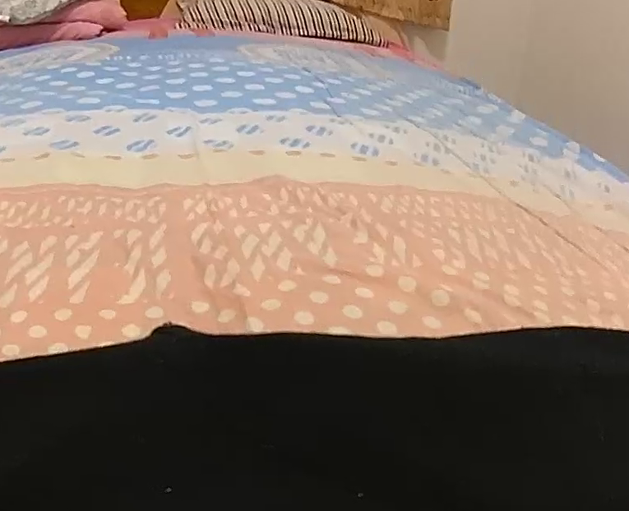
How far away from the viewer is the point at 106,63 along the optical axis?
81.2cm

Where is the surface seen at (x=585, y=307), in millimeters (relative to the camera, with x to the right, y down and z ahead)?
(180, 23, 300)

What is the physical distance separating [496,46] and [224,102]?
175.0 cm

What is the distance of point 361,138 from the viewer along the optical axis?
21.33 inches

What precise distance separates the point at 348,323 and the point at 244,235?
0.104 meters

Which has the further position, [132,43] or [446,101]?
[132,43]

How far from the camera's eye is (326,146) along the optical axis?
0.493 meters

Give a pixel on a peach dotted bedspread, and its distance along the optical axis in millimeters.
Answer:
[150,277], 267 millimeters

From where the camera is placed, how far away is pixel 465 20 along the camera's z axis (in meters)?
1.852

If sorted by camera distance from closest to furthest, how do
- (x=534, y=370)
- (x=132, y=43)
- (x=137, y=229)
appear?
1. (x=534, y=370)
2. (x=137, y=229)
3. (x=132, y=43)

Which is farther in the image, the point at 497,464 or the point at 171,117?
the point at 171,117

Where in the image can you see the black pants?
(200, 474)

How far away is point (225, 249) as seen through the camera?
297mm

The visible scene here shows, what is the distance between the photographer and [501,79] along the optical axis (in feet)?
6.534

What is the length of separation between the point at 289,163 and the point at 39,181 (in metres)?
0.208

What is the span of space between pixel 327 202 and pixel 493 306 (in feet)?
0.482

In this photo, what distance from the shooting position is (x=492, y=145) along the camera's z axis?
2.144ft

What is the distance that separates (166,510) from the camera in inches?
5.58

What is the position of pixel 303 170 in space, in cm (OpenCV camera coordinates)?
(-0.7, -7.2, 42.5)
